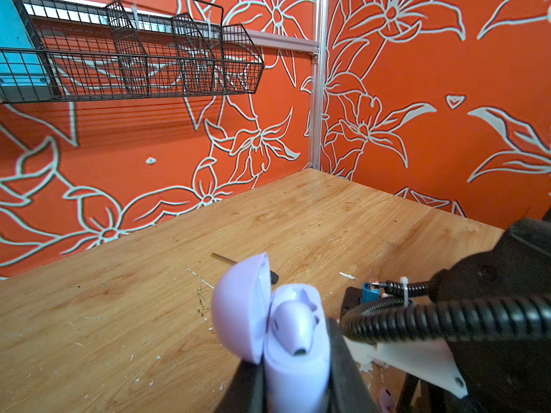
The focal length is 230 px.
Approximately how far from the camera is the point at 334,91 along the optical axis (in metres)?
0.798

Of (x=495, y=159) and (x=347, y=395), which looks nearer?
(x=347, y=395)

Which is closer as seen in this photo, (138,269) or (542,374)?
(542,374)

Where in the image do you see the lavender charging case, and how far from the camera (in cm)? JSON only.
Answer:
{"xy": [299, 360], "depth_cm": 6.4}

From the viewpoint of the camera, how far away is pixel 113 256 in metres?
0.483

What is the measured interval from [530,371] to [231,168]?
690 mm

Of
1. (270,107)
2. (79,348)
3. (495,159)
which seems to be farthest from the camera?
(270,107)

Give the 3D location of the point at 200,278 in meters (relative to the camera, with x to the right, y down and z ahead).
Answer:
(-0.127, 0.117, 0.419)

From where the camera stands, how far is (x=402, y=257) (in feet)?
1.424

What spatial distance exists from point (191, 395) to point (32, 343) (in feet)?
0.774

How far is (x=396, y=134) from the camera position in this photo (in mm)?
684

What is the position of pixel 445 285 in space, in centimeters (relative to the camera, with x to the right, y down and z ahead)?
(9.2, 4.0, 11.9)

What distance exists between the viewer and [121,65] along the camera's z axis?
46.4 centimetres

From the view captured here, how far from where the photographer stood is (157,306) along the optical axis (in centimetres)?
37.5

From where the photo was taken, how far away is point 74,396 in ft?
0.914

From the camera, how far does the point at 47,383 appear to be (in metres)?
0.293

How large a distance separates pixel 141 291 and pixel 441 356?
0.416m

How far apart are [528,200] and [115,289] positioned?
88.5cm
